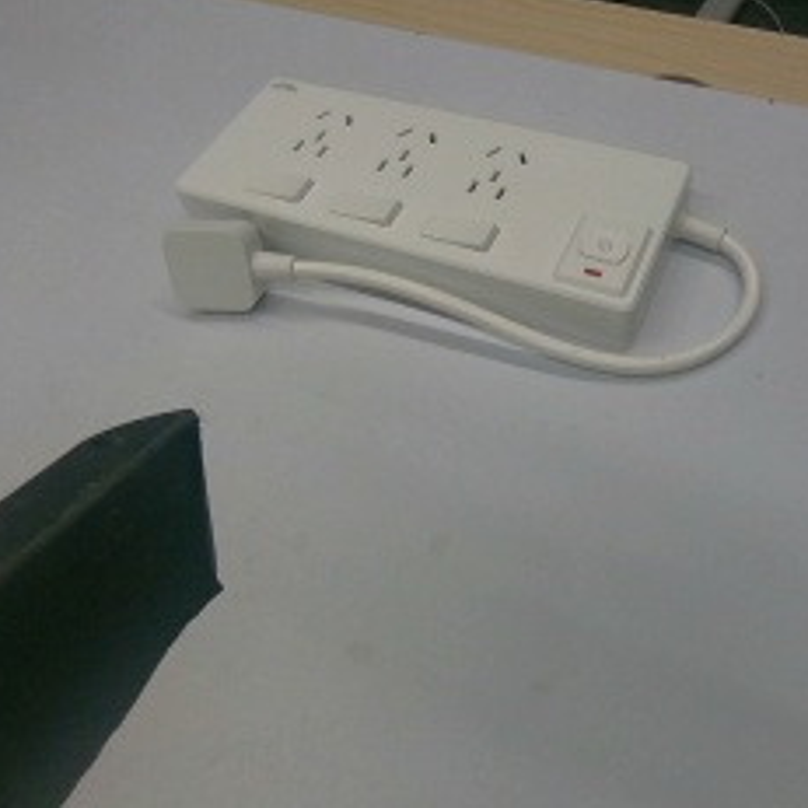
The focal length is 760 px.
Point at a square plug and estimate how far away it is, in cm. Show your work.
Pixel: (211, 271)
Opposite edges: (211, 222), (211, 313)
Span in the image = 313 - 222 = 91 px
Physical span: about 3.9 cm
Depth = focal length * physical span / span in the image = 760 * 3.9 / 91 = 32.6 cm
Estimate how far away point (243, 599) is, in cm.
25.3
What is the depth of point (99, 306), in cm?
33.4
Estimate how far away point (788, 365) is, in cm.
29.0
